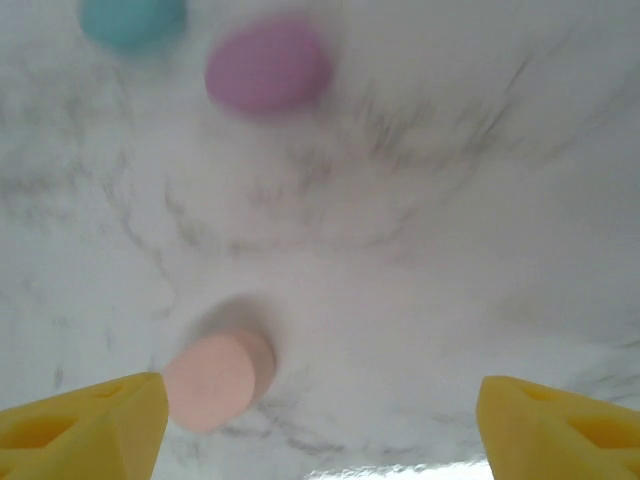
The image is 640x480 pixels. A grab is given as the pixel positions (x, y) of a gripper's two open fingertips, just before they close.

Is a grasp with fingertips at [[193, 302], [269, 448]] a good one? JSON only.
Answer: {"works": true}

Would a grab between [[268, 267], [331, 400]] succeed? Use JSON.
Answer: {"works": false, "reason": "misses"}

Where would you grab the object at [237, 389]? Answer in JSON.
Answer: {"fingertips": [[203, 318], [257, 429]]}

